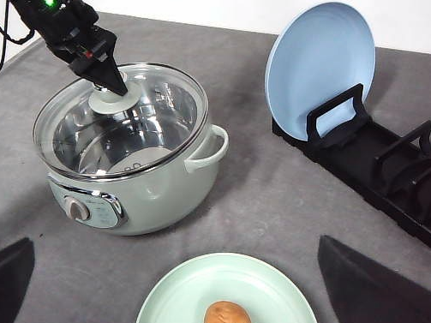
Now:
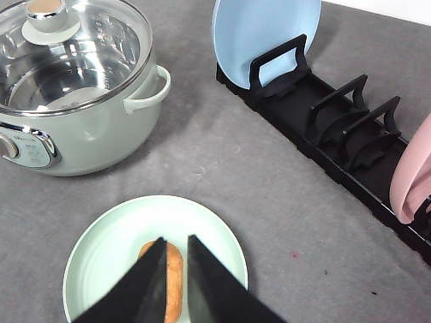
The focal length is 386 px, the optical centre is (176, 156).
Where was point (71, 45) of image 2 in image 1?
[133, 111]
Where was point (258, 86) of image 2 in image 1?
[316, 137]
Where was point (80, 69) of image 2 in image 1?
[141, 132]
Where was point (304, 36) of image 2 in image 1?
[360, 85]
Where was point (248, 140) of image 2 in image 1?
[310, 193]
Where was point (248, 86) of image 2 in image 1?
[305, 138]
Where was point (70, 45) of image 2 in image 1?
[132, 111]
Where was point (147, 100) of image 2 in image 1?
[207, 160]
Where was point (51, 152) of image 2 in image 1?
[119, 213]
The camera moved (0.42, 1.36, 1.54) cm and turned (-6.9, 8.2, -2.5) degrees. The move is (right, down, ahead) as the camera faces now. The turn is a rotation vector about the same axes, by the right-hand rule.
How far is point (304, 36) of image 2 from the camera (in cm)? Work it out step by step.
Same point in image 1: (360, 85)
Lens distortion: small
Without the rotation = (360, 85) rotated by (6.9, -8.2, 2.5) degrees = (304, 48)
Disparity in y = 48 − 36 = 12 px
Pixels from centre = 48 − 156 = -108 px
Depth = (focal length × move down − pixels from centre × move ahead) / disparity = (386 × 1.36 − (-108) × 1.54) / 12 = (524.96 − (-166.32)) / 12 = 691.28 / 12 = 57.6 cm
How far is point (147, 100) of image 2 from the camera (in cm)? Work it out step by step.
Same point in image 1: (207, 160)
Lens distortion: small
Without the rotation = (207, 160) rotated by (6.9, -8.2, 2.5) degrees = (152, 113)
Disparity in y = 113 − 100 = 13 px
Pixels from centre = 113 − 156 = -43 px
Depth = (focal length × move down − pixels from centre × move ahead) / disparity = (386 × 1.36 − (-43) × 1.54) / 13 = (524.96 − (-66.22)) / 13 = 591.18 / 13 = 45.5 cm
